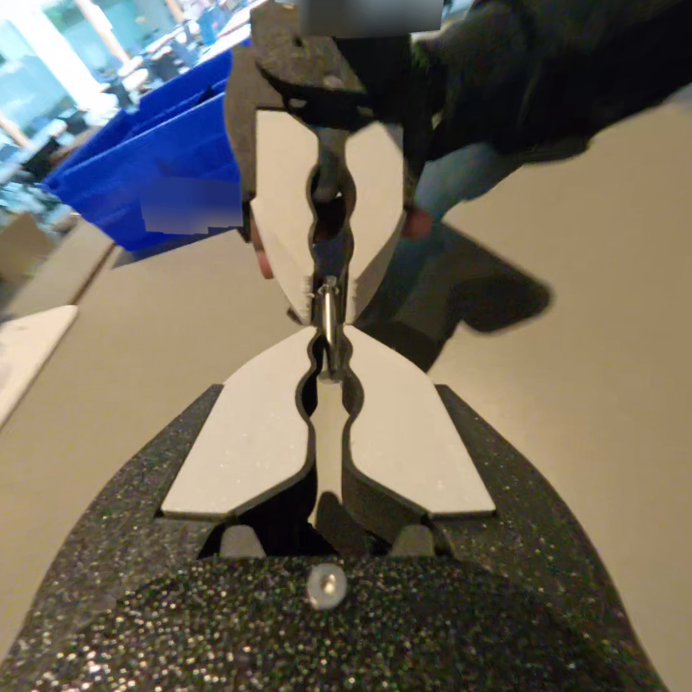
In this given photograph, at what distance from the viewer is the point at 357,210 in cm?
14.5

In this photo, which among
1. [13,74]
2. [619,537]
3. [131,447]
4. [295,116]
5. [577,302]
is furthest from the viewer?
[13,74]

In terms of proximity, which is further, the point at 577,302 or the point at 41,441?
the point at 41,441

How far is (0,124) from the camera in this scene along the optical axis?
15.959 feet

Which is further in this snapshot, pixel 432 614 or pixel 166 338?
pixel 166 338

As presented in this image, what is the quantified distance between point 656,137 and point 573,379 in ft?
0.64

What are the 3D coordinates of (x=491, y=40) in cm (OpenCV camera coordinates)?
(8.8, -18.6, 21.8)

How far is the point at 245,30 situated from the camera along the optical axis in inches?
151.83

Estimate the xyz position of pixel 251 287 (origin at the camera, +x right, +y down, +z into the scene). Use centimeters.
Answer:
(-8.3, -5.1, 29.0)

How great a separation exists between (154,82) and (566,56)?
22.203ft

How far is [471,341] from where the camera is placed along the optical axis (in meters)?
0.19

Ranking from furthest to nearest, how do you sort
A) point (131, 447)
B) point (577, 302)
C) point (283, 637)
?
point (131, 447), point (577, 302), point (283, 637)

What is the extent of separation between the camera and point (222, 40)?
424.8 centimetres

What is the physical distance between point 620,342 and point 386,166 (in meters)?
0.14

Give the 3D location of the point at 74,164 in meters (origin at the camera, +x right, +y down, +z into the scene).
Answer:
(-0.321, -0.213, 0.387)

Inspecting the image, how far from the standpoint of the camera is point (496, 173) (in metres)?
0.27

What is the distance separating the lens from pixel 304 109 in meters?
0.15

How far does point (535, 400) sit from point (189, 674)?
6.41 inches

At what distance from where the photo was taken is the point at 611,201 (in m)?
0.21

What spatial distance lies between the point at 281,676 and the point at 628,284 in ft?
0.72

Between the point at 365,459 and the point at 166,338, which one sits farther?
the point at 166,338

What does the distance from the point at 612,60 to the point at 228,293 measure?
1.023 feet

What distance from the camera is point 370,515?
0.07 metres
